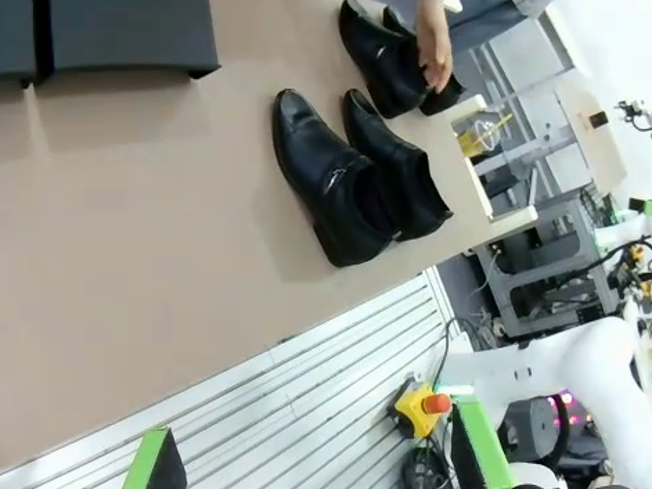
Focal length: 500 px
How much distance separates the camera from pixel (x=550, y=178)? (in centimetres) Number only.

353.7

I want the depth gap: how far behind pixel (x=112, y=27) is pixel (x=254, y=75)? (in centimetres) Number only.

23.7

For this image, determine the depth of pixel (x=200, y=54). (in centimetres) Number only.

55.8

